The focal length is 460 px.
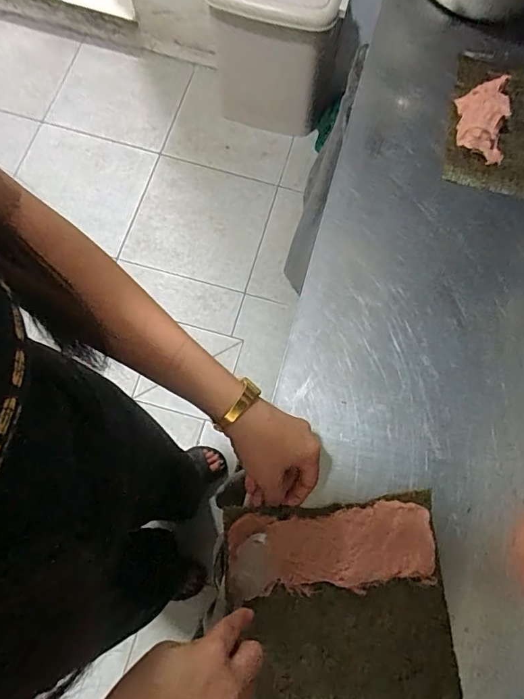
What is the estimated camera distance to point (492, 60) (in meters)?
0.604

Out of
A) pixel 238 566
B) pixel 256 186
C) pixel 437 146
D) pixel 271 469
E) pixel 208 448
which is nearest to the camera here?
pixel 271 469

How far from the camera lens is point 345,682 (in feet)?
1.258

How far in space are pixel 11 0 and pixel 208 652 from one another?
208.2cm

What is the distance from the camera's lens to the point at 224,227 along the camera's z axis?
1460 mm

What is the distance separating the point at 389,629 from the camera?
1.305 ft

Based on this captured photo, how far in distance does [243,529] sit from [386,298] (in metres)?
0.280

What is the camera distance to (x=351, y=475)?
43.8 centimetres

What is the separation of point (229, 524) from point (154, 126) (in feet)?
4.782

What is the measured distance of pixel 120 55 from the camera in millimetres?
1639

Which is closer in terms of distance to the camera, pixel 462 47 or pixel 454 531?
pixel 454 531

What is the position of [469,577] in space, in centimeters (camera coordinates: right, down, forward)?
(19.8, 21.7, 41.6)

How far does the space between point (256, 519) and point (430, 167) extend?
0.452m

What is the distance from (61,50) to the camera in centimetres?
167.3

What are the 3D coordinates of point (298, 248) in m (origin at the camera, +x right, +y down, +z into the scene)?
(0.097, -0.249, 1.168)

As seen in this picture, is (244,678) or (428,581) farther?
(428,581)

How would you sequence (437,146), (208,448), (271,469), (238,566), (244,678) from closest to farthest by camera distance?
(244,678)
(271,469)
(238,566)
(437,146)
(208,448)

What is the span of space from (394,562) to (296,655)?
0.384 ft

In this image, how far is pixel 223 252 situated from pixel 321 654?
3.974 feet

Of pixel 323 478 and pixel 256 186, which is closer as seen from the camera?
pixel 323 478

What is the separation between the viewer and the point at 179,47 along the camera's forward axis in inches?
61.86

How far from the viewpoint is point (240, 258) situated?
4.706 feet

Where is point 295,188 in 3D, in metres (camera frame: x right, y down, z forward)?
(0.113, -0.499, 1.473)
